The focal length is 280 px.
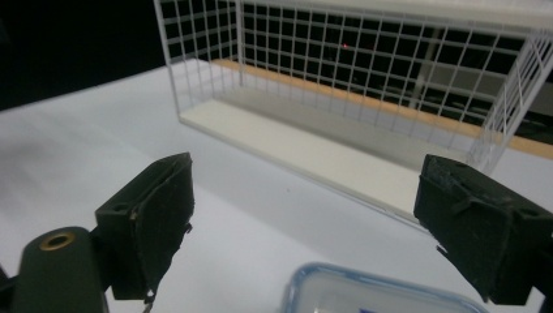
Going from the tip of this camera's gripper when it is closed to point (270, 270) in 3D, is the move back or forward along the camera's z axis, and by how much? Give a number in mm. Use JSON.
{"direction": "forward", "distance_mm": 131}

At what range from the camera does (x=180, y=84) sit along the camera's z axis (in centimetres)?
58.7

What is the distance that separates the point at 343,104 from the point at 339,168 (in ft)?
0.659

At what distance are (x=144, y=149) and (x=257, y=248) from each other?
228mm

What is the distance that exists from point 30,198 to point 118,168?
0.089 m

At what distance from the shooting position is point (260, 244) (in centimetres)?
26.5

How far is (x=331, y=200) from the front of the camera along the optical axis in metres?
0.317

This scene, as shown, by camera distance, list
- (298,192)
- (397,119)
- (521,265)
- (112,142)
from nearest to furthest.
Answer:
1. (521,265)
2. (298,192)
3. (112,142)
4. (397,119)

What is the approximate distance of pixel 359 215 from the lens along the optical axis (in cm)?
29.8

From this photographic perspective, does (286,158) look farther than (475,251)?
Yes

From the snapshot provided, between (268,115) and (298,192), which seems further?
(268,115)

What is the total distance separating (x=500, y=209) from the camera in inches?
2.45

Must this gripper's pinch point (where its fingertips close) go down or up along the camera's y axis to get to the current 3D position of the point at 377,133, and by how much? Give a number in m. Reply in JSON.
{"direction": "up", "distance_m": 0.039}

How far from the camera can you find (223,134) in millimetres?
403

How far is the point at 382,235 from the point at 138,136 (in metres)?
0.354

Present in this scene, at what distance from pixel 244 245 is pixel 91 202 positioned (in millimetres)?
176

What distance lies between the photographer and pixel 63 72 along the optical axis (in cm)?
62.0

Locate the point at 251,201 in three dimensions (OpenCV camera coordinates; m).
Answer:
(-0.027, 0.050, 0.312)

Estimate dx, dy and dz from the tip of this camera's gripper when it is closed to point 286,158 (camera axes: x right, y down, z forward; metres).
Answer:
(0.004, -0.004, 0.247)

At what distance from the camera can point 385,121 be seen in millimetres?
462

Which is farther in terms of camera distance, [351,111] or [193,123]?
[351,111]

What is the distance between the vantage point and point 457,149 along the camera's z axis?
38.3cm

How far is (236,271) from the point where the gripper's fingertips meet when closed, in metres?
0.165

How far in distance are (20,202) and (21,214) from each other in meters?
0.021

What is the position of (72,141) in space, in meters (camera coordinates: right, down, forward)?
(-0.288, -0.021, 0.399)

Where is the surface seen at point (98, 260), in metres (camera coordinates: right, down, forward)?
(-0.039, 0.023, 0.061)

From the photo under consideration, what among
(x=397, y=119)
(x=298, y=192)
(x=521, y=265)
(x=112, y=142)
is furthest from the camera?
(x=397, y=119)
